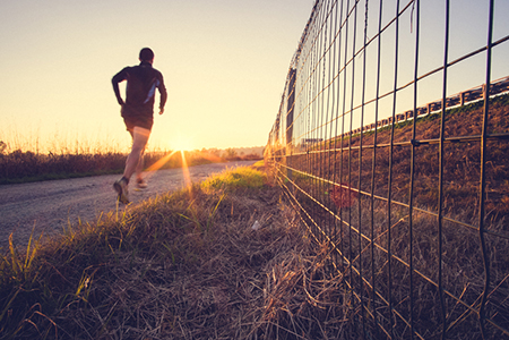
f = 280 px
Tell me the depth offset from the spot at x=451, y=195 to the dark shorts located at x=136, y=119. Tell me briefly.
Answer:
Around 103cm deeper.
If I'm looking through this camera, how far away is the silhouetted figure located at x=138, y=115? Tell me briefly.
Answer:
I'd say 309cm.
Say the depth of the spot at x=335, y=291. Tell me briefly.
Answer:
Depth: 156cm.
